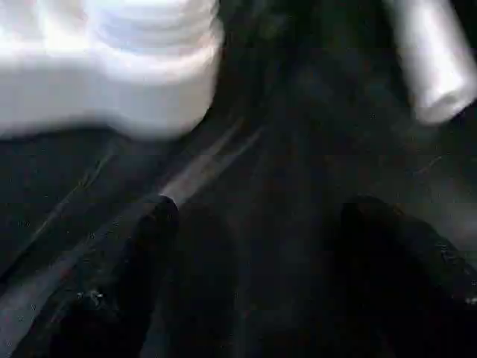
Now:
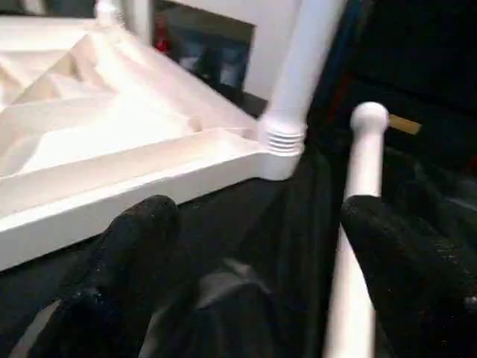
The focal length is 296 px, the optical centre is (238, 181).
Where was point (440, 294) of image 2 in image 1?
on the gripper
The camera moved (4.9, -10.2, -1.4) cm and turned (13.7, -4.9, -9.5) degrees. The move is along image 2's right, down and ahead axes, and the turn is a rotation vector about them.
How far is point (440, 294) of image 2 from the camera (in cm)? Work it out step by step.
Same point in image 1: it moves with the camera, so can't triangulate
Depth by eye ≈ 6.4 cm
